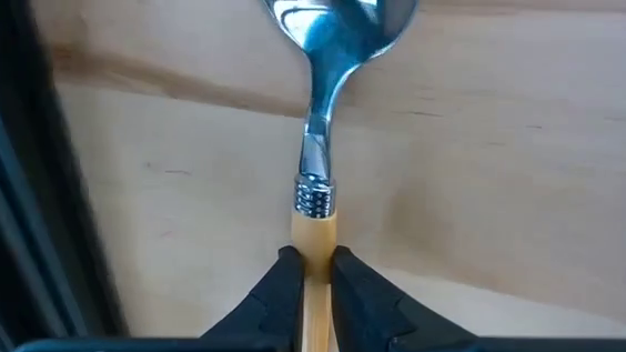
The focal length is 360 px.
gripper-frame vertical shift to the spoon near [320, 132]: Up by 1.6 inches
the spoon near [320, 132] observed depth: 3.5 inches
